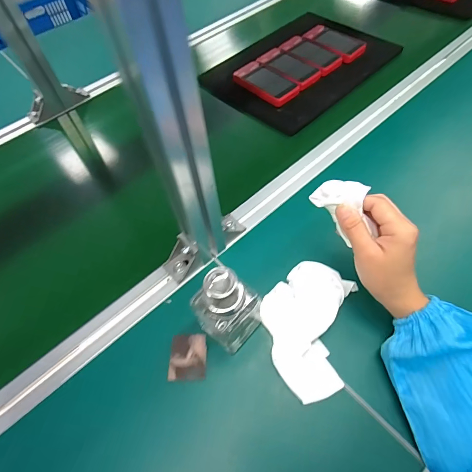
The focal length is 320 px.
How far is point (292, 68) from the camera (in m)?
0.602
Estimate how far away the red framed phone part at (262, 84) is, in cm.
59.0
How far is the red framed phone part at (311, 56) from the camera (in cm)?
62.8
